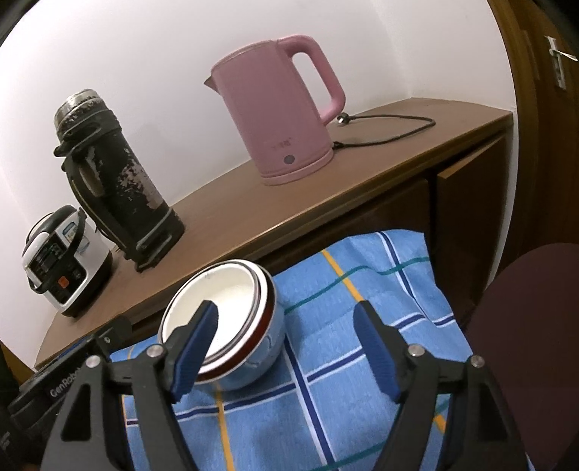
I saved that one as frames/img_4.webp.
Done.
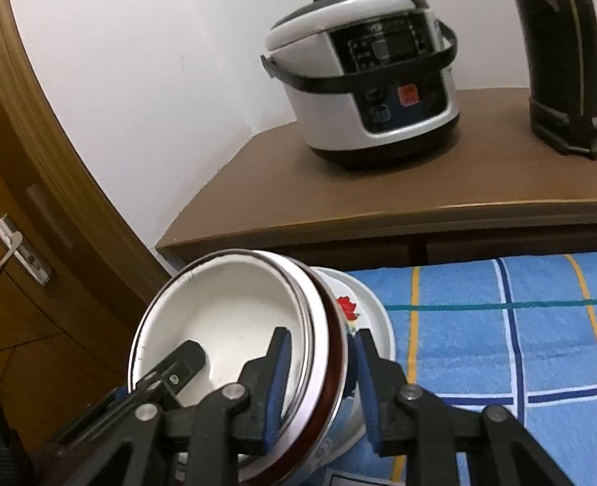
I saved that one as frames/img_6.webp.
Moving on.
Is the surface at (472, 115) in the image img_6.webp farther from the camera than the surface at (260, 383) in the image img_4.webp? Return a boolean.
True
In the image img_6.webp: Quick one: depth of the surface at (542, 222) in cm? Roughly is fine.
20
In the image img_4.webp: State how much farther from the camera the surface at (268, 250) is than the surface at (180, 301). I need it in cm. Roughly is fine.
7
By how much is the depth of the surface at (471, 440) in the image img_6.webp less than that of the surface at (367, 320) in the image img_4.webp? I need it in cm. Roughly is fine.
4
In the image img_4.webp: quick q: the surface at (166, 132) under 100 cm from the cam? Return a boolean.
True
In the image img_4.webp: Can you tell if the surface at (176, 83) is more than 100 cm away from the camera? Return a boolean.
False
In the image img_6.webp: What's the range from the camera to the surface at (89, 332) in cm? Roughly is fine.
45
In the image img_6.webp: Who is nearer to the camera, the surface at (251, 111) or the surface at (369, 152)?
surface at (369, 152)
